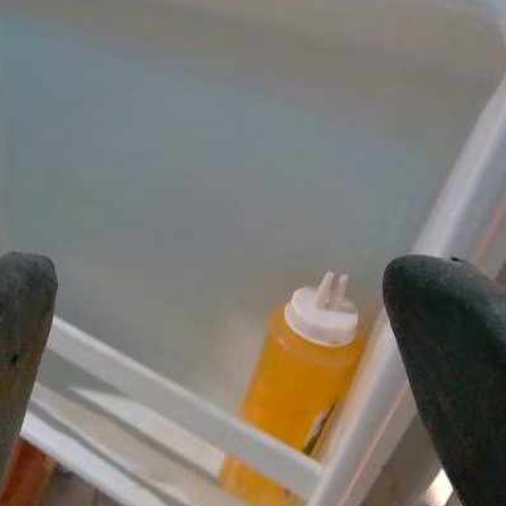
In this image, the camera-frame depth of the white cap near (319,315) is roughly 251 mm.
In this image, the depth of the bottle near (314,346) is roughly 255 mm.
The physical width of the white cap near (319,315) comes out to 36 mm.
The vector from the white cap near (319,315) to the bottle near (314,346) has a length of 17 mm.
